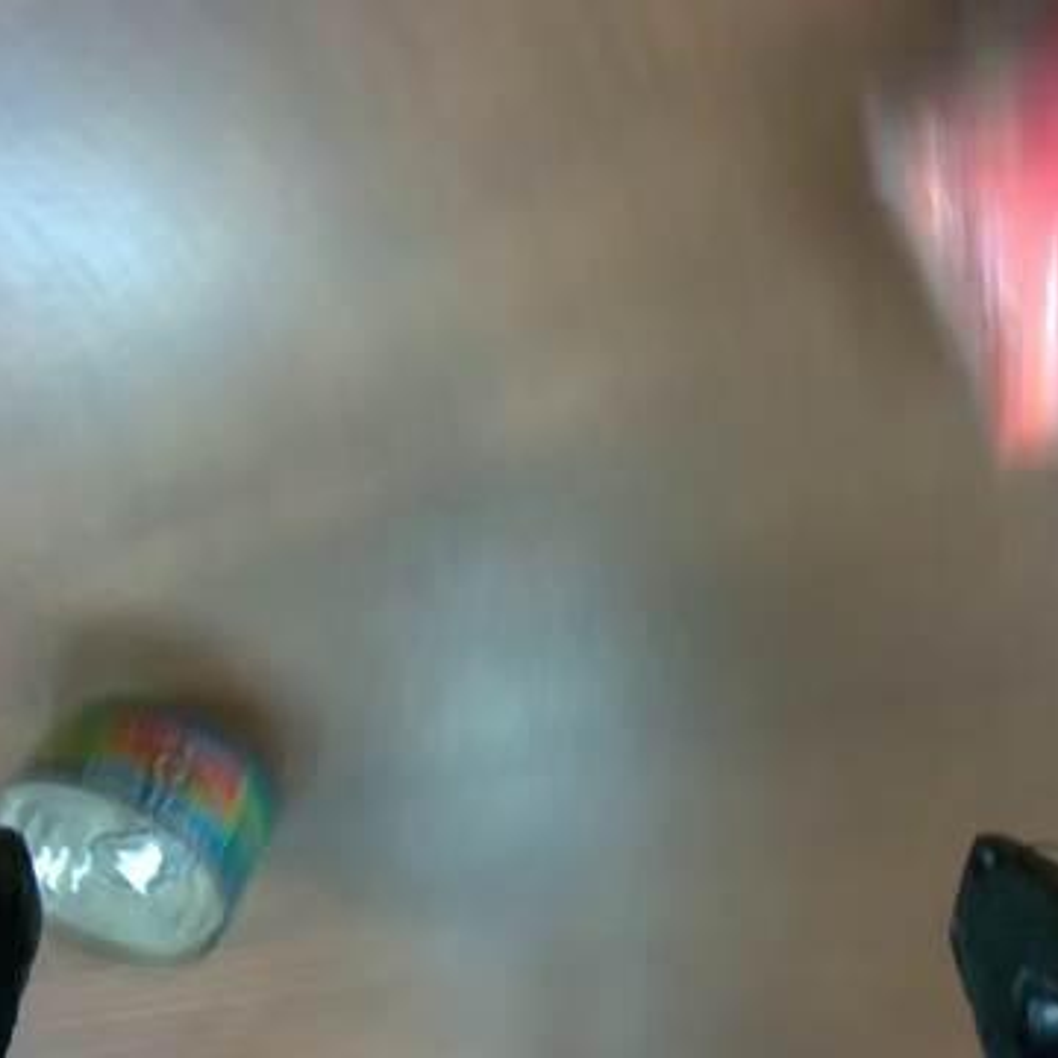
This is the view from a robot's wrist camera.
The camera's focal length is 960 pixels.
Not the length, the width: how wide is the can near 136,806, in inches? 2.6 in
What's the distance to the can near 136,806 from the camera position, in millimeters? 245 mm
